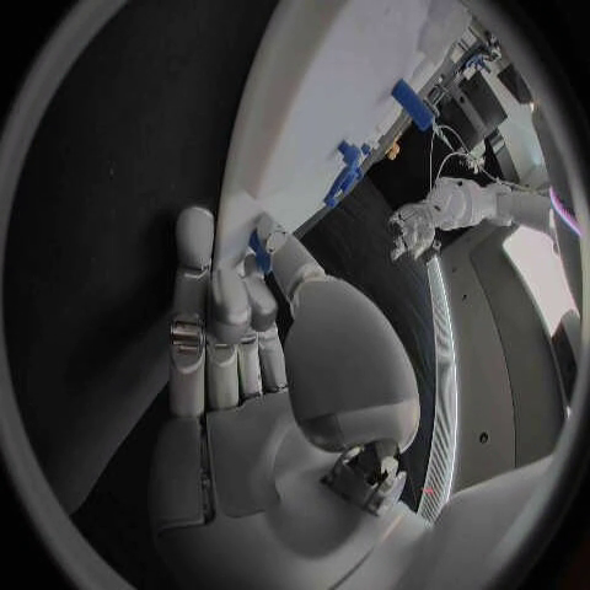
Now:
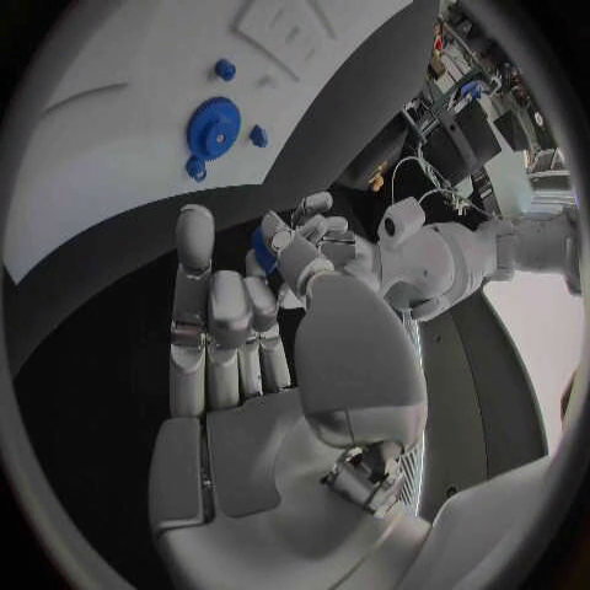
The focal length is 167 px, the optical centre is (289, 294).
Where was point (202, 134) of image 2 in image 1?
[343, 185]
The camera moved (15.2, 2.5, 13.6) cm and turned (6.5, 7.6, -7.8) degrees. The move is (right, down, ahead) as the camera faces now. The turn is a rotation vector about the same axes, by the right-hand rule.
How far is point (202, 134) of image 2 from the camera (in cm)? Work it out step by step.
In image 1: (343, 185)
Lens distortion: too large to triangulate
Depth by eye ≈ 11.9 cm
